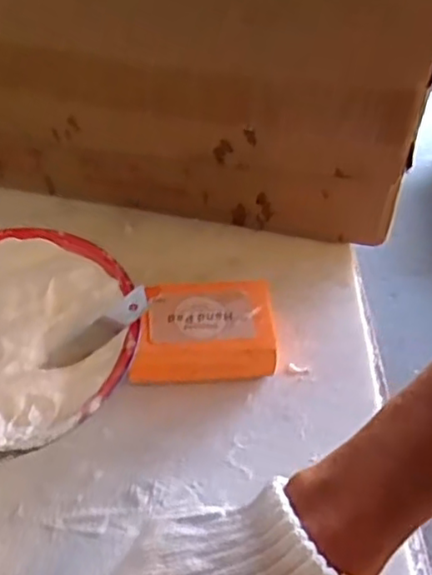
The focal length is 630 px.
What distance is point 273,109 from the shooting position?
1.348 feet

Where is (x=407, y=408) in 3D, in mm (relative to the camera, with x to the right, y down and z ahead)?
(85, 53, 301)

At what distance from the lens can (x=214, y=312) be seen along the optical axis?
0.416 metres

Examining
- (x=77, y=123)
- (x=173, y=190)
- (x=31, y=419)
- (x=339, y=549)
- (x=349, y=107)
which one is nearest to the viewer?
(x=339, y=549)

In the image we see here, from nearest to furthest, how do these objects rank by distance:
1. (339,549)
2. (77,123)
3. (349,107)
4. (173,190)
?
(339,549) < (349,107) < (77,123) < (173,190)

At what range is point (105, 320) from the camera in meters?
0.387

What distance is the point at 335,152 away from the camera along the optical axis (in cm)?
43.5

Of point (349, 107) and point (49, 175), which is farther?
point (49, 175)

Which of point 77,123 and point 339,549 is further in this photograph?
point 77,123

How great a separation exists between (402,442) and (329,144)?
214 millimetres

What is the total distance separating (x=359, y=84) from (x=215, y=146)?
0.107 m

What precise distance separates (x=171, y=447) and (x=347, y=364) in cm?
12.9

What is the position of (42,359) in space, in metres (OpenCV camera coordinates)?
(-0.103, 0.042, 0.375)

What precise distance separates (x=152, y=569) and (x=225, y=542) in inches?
1.28

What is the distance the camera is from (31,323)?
38.6 cm

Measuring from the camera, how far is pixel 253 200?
0.486m

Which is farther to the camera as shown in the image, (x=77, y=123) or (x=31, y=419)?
(x=77, y=123)

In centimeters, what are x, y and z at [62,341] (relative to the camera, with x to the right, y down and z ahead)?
(-9.2, 3.2, 37.9)

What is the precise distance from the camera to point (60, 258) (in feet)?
1.383

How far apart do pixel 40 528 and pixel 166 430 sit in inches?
3.50

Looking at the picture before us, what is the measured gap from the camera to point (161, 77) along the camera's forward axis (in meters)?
0.402

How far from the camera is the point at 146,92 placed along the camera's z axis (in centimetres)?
41.3

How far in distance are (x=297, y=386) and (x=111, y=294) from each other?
133mm
